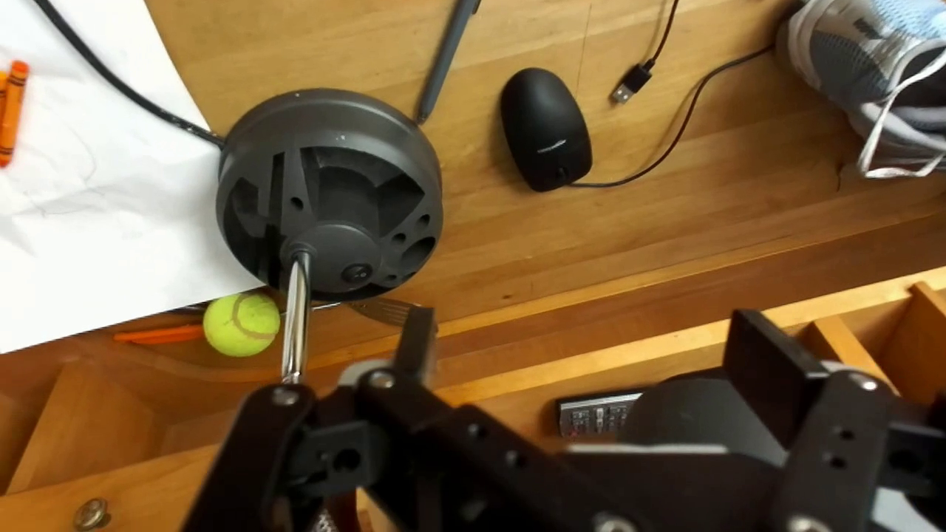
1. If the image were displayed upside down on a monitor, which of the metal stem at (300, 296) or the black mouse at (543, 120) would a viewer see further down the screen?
the black mouse
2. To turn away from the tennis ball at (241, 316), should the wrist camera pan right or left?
right
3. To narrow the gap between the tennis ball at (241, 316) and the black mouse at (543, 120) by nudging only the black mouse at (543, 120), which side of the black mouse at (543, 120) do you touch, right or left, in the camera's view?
right
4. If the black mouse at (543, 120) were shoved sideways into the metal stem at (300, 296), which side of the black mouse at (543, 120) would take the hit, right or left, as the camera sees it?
left
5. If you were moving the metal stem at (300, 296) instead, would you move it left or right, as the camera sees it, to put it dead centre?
right
